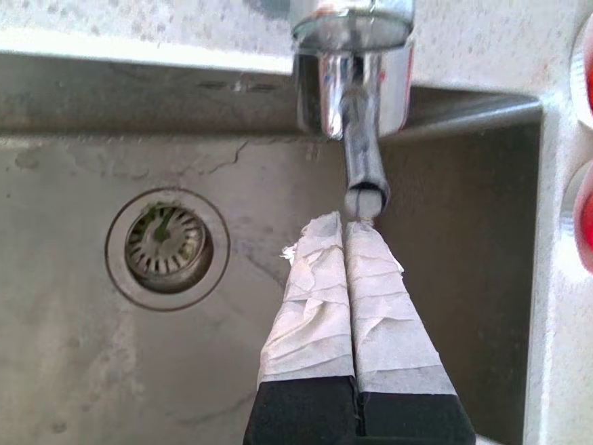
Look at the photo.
Of the chrome tap and the drain, how many sit further left in the photo than the drain: none or one? none
Reading the image line by line, starting at the top like a page of text, which of the drain or the chrome tap comes earlier? the chrome tap
Told to pick the object farther left in the photo, which should the robot choose: the chrome tap or the drain? the drain
If the only one of the drain and the chrome tap left unmoved is the one nearest the lens, is the drain left unmoved? no
Considering only the drain and the chrome tap, is the chrome tap in the background or the foreground? the foreground
